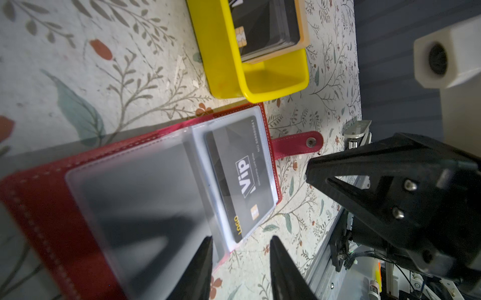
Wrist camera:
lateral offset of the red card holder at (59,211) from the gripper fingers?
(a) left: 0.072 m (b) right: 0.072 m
a
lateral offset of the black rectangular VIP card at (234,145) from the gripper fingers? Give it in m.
left: 0.003 m
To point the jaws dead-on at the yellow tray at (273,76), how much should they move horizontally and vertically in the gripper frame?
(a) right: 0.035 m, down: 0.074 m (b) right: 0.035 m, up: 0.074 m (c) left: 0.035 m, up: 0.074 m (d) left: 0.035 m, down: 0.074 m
b
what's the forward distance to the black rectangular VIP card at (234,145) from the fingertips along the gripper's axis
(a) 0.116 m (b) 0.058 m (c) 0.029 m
b
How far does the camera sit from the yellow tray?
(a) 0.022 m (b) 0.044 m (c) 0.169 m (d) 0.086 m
c
